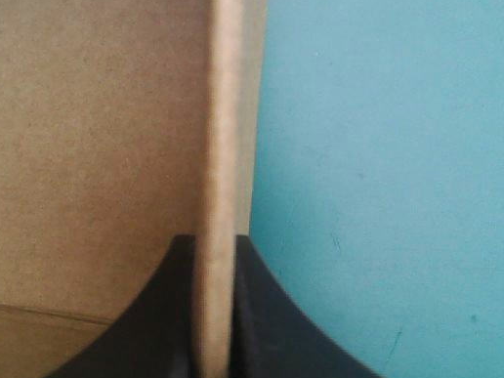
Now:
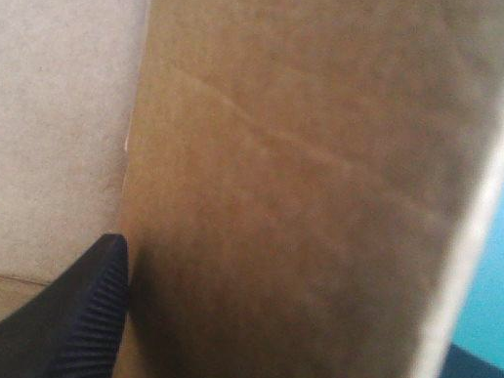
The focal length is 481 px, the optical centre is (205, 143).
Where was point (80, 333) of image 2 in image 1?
on the gripper
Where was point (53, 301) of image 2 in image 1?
on the gripper
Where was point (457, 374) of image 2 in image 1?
on the gripper
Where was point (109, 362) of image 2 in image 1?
on the gripper
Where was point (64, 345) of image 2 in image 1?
on the gripper
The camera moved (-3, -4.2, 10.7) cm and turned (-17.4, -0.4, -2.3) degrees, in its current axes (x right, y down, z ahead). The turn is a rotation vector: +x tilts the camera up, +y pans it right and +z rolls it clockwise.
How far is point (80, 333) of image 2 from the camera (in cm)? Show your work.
In image 1: it moves with the camera, so can't triangulate
Estimated depth ≈ 8.3 cm
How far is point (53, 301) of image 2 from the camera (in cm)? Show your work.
In image 1: it moves with the camera, so can't triangulate
Estimated depth ≈ 8.6 cm
